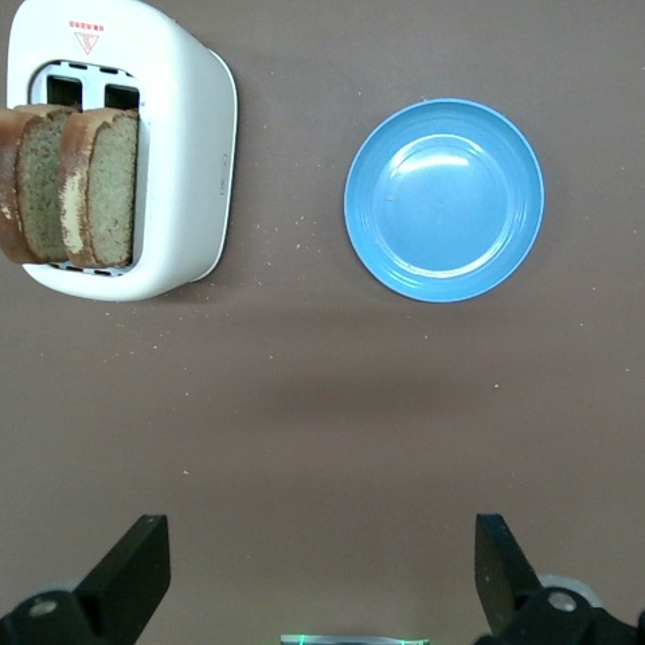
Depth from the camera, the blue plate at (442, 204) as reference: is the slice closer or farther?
Closer.
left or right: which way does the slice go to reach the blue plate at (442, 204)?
Right.
